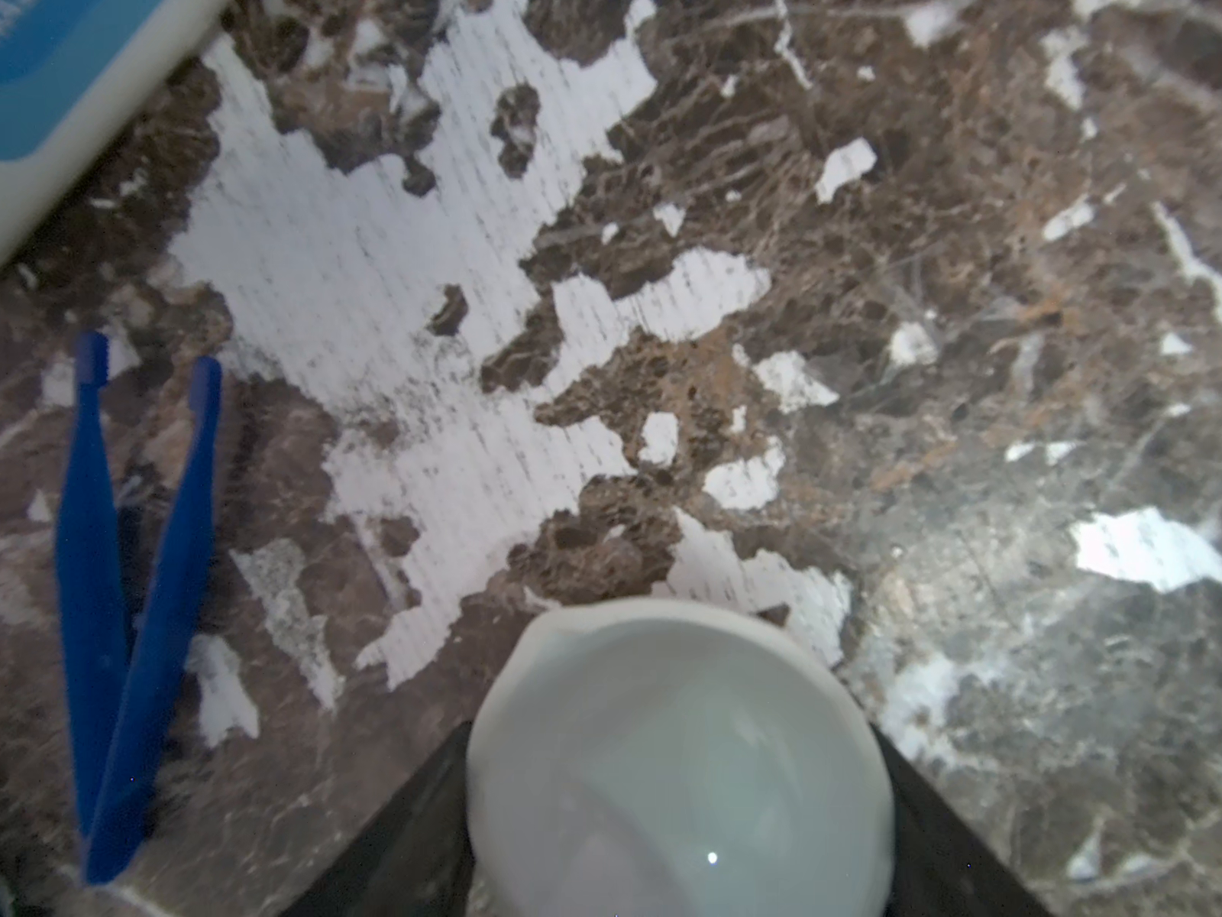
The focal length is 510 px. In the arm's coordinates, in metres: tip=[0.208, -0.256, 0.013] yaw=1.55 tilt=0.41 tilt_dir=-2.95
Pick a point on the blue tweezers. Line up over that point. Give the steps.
Blue tweezers: pixel (123, 682)
Spot straight below the gripper: (660, 731)
Offset right in the picture ≈ -0.113 m
Offset up in the picture ≈ 0.007 m
Picture right, in the arm's axes = (cos(yaw), sin(yaw)) = (cos(1.55), sin(1.55)) = (0.021, 1.000)
Picture up, in the arm's axes = (-sin(yaw), cos(yaw)) = (-1.000, 0.021)
Move = offset right × picture right + offset up × picture up = -0.113 × (0.021, 1.000) + 0.007 × (-1.000, 0.021) = (-0.009, -0.113) m
New position = tip + move = (0.208, -0.256) + (-0.009, -0.113) = (0.199, -0.369) m
Distance to move = √((-0.009)² + (-0.113)²) = 0.113 m
Lined up before the move (within 0.02 m)? 0.113 ≥ 0.02, so no
